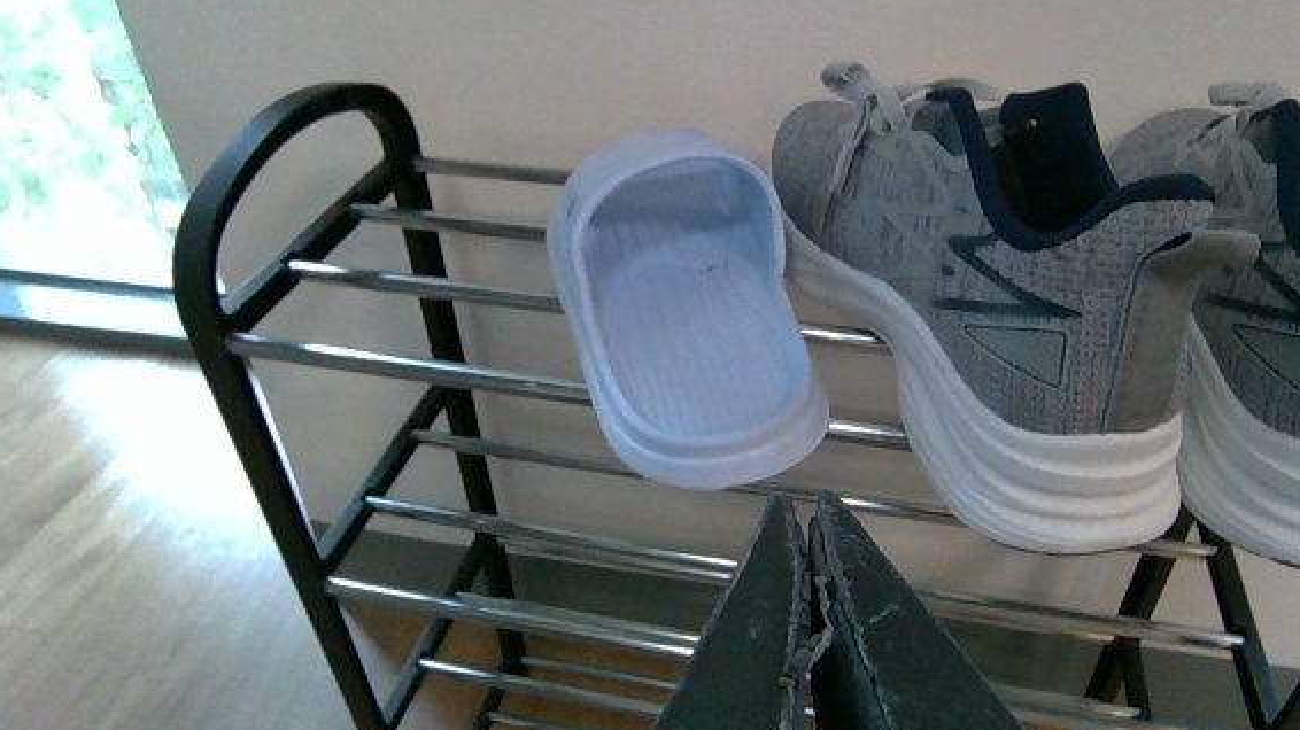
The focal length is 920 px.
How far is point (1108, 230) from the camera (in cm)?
25.1
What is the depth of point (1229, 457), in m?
0.30
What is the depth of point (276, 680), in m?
0.91
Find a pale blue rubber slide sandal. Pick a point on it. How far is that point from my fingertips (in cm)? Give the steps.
Where the fingertips would meet: pixel (803, 521), depth: about 10.0 cm
Pale blue rubber slide sandal: pixel (667, 242), depth: about 44.2 cm
Forward = object depth - fingertip depth = 44.2 - 10.0 = 34.2 cm
Right of the fingertips: about -3.9 cm
Down from the fingertips: about -5.8 cm
Straight-line distance = sqrt(forward^2 + right^2 + down^2) = sqrt(34.2^2 + (-3.9)^2 + (-5.8)^2) = 34.9 cm
